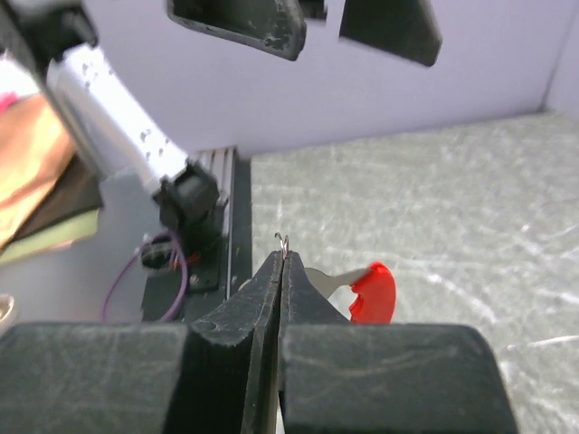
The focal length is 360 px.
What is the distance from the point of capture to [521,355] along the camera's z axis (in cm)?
41.1

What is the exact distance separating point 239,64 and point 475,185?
0.50m

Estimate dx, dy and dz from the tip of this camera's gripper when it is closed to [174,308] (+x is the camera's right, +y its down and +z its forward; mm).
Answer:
(-167, 114, 350)

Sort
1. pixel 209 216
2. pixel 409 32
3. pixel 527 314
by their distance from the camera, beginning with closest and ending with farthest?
pixel 409 32 → pixel 527 314 → pixel 209 216

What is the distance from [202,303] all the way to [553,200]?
592mm

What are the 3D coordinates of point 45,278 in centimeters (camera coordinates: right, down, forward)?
(-41.4, 10.4, 58.2)

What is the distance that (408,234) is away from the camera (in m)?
0.57

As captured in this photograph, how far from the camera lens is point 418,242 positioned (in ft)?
1.82

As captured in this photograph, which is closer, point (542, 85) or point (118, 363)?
point (118, 363)

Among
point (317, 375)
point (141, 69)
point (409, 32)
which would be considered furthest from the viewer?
point (141, 69)

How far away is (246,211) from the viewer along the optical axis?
659mm

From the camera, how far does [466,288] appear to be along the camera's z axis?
484 mm

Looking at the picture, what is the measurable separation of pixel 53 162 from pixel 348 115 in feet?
2.17

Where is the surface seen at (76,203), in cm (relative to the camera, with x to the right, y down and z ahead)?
(-44.4, -2.3, 71.3)

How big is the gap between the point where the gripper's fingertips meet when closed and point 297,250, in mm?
426

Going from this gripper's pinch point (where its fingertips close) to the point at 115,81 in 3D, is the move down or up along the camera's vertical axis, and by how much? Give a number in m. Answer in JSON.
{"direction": "up", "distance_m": 0.190}

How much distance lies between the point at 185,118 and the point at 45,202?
336mm

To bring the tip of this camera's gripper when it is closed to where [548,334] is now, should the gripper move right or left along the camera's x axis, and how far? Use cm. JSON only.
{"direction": "right", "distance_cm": 31.0}

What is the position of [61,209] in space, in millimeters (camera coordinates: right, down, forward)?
(-469, -12, 706)

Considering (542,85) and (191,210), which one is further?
(542,85)

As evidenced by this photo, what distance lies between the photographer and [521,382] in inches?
15.36

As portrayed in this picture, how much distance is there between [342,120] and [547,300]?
0.52m

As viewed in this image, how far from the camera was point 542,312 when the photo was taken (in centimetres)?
44.7

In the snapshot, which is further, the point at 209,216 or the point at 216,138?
the point at 216,138

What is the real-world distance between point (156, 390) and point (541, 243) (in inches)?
24.63

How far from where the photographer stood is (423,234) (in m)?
0.57

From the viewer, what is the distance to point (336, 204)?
642 mm
